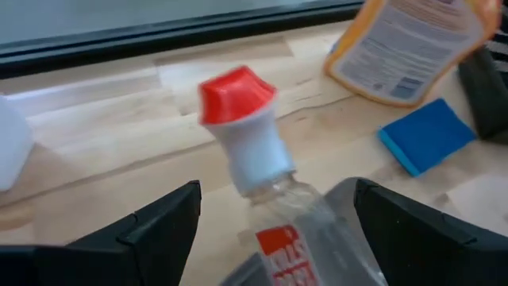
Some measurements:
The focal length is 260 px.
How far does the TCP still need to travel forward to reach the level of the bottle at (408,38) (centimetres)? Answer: Around 16.9cm.
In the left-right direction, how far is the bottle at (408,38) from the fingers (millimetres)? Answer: 135mm right.
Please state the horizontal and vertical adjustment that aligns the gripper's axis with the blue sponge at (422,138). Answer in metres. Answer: 0.177m right, 0.035m down.
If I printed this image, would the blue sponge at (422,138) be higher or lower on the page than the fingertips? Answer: Higher.
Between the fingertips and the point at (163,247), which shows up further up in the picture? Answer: The fingertips.
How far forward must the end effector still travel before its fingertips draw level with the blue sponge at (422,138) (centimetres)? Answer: Around 17.7cm.
